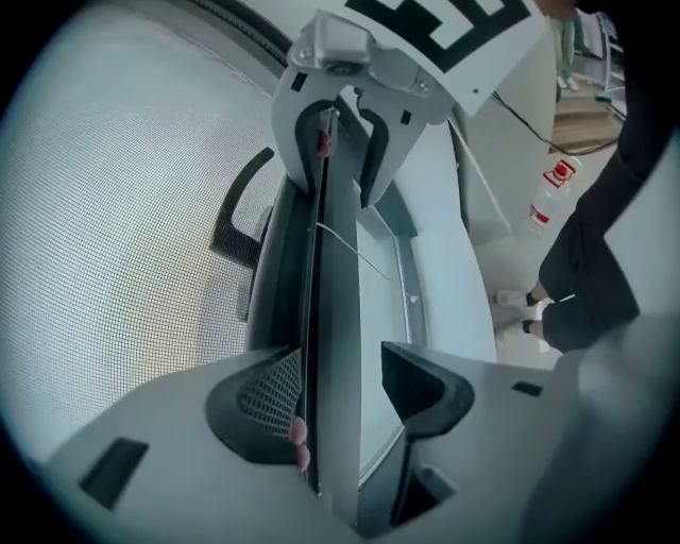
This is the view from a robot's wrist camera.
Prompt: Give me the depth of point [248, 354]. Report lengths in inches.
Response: Depth: 2.4 inches.

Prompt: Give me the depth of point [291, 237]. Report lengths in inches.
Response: Depth: 4.4 inches.

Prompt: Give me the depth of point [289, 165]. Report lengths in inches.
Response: Depth: 4.6 inches.

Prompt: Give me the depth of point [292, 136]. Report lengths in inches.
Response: Depth: 3.8 inches.

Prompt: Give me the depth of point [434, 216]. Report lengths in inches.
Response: Depth: 28.0 inches.

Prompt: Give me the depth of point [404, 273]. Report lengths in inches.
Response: Depth: 29.8 inches.

